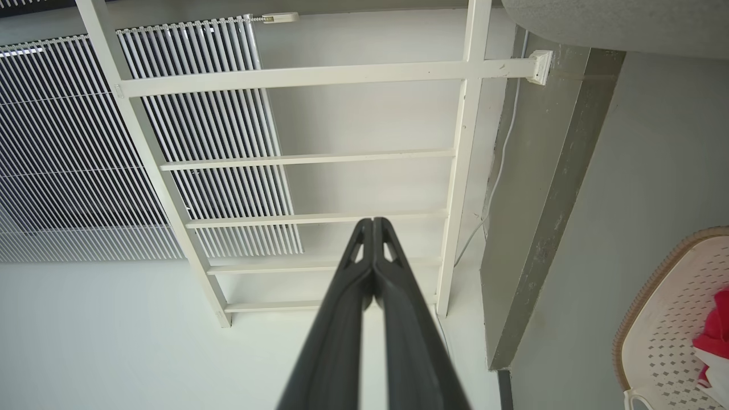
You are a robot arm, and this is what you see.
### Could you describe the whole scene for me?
The view looks turned on its side, with a white metal frame with rungs standing in front of a pale wall and a window covered by slatted blinds. A light-coloured basket with red and white fabric in it sits at the right edge, near a grey surface. Dark gripper fingers reach in from the bottom with nothing visible between their tips.

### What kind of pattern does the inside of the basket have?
The inside of the basket is dotted with rows of small holes.

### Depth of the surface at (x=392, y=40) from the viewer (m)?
0.827 m

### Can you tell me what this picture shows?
It shows a sideways view of a room with a white ladder-like frame, slatted window blinds, a basket holding red and white cloth, and dark gripper fingers in front.

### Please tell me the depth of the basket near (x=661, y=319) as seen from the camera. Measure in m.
0.351 m

